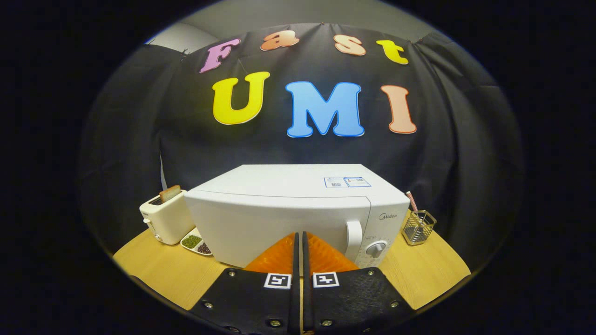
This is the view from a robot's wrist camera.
depth check: pixel <207, 150> vs pixel <346, 274>, which is farther
=> Pixel <207, 150>.
what depth is pixel <373, 67> at
=> Approximately 510 millimeters.
How far from the camera would you say pixel <234, 137> is?
=> Approximately 636 millimeters.
